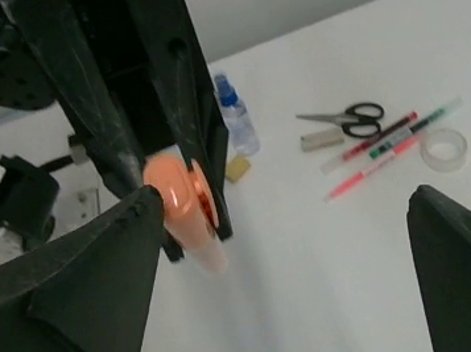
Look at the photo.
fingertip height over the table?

38.0 centimetres

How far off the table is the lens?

50.3 centimetres

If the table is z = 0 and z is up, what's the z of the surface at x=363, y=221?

0.0 centimetres

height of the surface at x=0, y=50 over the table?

34.0 centimetres

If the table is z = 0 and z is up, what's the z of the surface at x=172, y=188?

37.9 centimetres

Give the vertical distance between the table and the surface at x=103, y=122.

36.7 centimetres

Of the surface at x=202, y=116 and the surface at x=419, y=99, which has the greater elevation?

the surface at x=202, y=116

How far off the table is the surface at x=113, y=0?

39.4 centimetres

